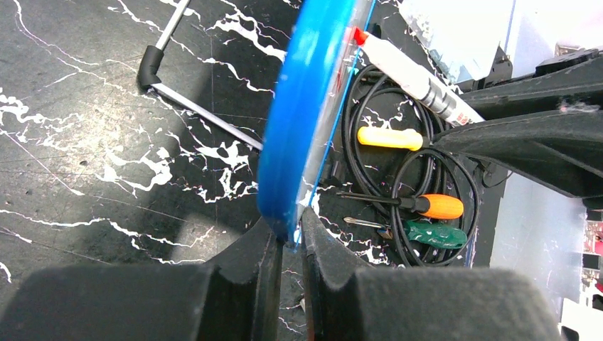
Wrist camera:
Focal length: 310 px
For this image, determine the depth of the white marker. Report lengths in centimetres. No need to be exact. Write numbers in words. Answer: eleven centimetres
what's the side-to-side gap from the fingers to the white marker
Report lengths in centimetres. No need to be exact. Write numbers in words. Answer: right four centimetres
